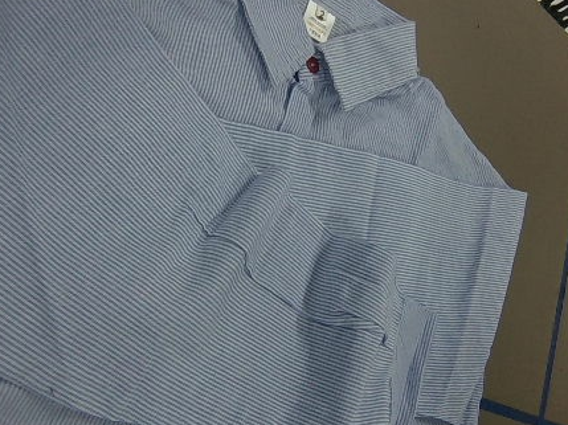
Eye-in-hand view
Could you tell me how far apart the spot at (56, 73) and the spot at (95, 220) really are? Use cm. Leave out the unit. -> 8.1
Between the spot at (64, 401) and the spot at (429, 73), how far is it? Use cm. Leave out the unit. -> 37.9
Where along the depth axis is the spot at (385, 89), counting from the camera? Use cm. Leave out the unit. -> 46.9
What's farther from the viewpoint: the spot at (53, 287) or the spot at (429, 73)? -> spot at (429, 73)
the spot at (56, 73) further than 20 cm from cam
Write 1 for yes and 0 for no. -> 1
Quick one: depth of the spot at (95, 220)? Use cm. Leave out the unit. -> 33.3
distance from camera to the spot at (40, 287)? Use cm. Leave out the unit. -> 31.6
